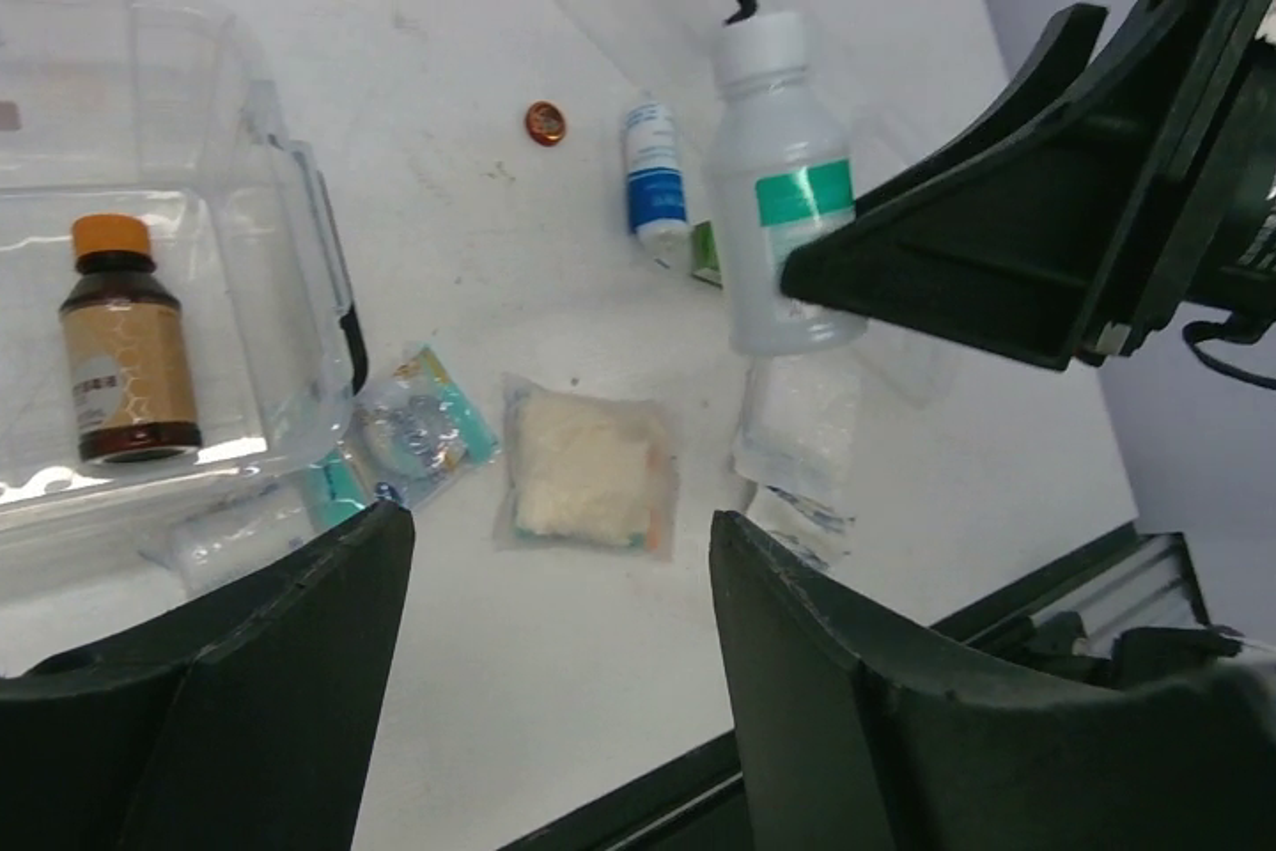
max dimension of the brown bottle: 10.1 centimetres
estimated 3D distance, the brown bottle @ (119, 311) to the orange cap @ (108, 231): 3.8 centimetres
